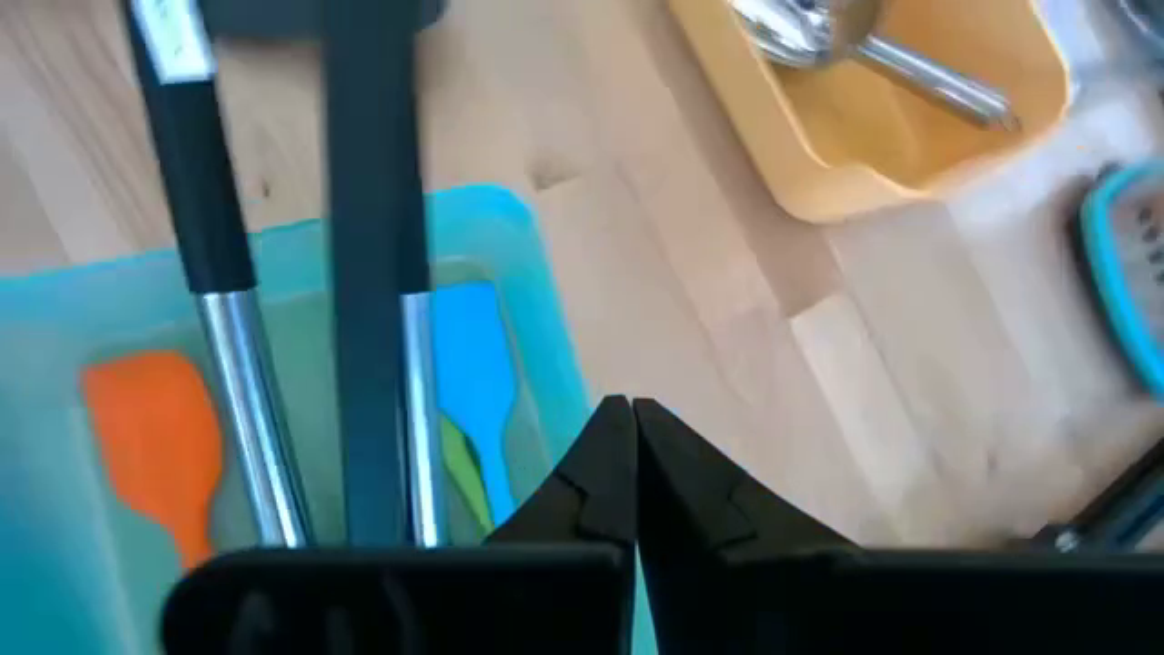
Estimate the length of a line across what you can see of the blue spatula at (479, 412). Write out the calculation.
True size ≈ 10.1 cm
Opposite edges: (465, 284), (491, 518)
Size in the image = sqrt((491 - 465)^2 + (518 - 284)^2) = 235 px
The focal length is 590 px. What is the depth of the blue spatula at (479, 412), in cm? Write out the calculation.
Depth = focal length * true size / size in the image = 590 * 10.1 / 235 = 25.4 cm
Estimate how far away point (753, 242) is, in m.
0.315
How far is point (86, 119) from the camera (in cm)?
23.5
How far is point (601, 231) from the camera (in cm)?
29.0
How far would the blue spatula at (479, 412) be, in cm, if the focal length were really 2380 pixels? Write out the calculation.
Depth = focal length * true size / size in the image = 2380 * 10.1 / 235 = 102.3 cm
